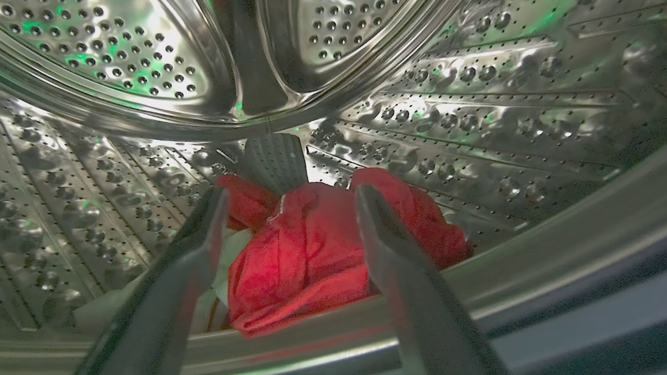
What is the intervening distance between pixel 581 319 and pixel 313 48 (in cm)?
32.6

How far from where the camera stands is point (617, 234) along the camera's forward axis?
124 millimetres

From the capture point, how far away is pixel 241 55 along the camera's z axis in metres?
0.339

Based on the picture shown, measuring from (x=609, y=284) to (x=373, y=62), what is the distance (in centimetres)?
30.9

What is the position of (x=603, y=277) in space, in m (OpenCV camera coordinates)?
(0.093, 0.031, 0.120)

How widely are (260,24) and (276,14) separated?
0.020 m

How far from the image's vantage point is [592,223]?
132 millimetres

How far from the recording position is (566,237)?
136 millimetres

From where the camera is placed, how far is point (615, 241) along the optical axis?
12.3 centimetres

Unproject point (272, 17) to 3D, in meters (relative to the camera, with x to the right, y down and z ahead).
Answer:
(-0.062, -0.173, 0.319)

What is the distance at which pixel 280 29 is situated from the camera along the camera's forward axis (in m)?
0.330

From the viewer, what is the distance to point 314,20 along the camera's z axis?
0.333 metres

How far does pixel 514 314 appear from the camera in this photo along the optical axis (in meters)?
0.132

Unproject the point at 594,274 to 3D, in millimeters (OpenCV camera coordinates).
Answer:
(91, 31, 122)

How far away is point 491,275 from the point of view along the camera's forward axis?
0.472 feet

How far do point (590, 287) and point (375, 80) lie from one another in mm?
297
